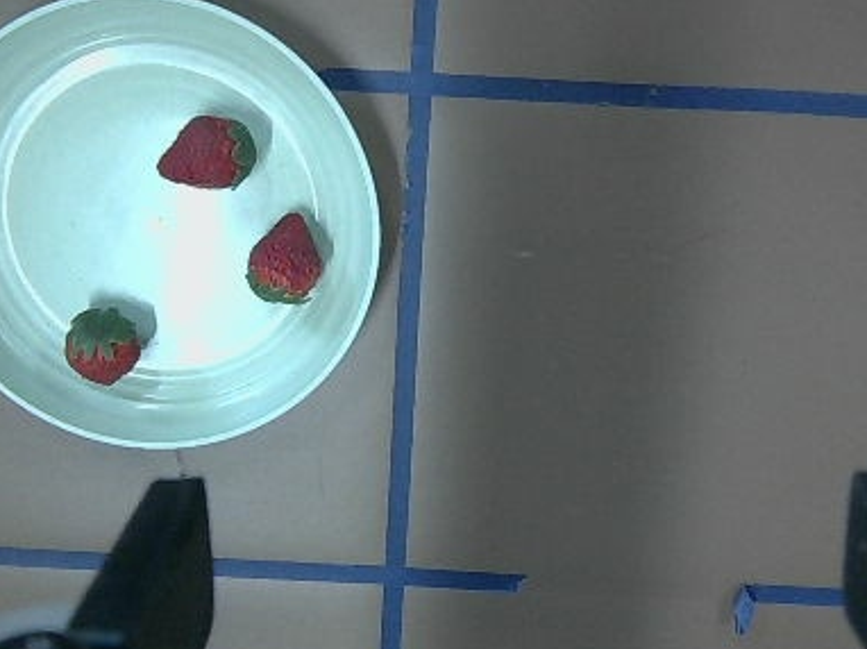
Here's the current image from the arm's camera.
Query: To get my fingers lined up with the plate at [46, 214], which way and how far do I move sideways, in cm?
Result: left 19.4 cm
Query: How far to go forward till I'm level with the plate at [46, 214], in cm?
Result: around 30.4 cm
